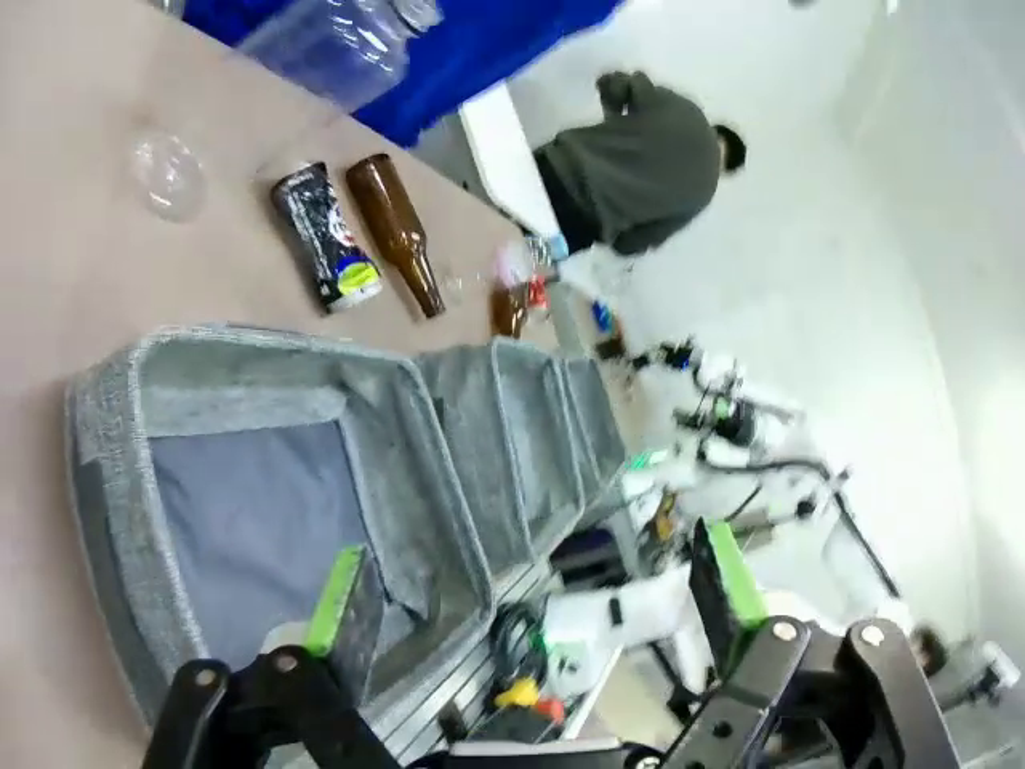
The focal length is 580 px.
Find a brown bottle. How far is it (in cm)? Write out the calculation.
Pixel: (386, 207)
Edge pixels: (377, 248), (422, 227)
Apparent size = √((422 − 377)² + (248 − 227)²) = 50 px
True size ≈ 5.6 cm
Distance = focal length × true size ÷ apparent size = 580 × 5.6 ÷ 50 = 65.0 cm
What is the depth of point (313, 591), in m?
0.365
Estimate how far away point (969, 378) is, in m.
2.711
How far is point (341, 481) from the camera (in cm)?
44.1
